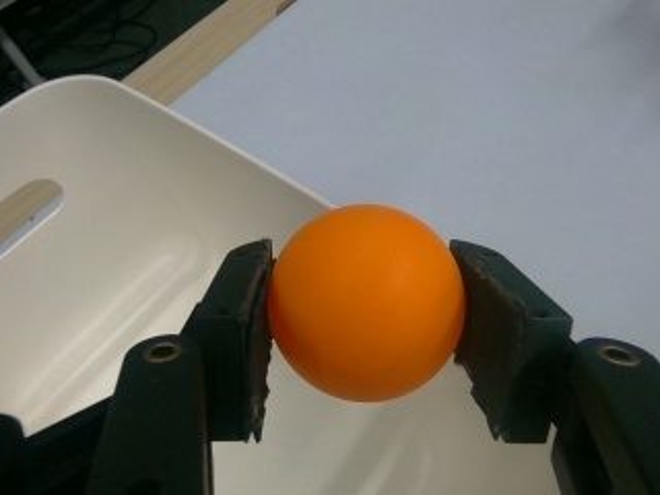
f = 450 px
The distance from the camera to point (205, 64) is 46.5 cm.
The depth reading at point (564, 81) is 39.0 cm.
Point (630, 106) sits 37.0 cm from the camera.
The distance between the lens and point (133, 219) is 28.0 cm.
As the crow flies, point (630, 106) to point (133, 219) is 39.4 cm.
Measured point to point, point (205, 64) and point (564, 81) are 34.5 cm apart.
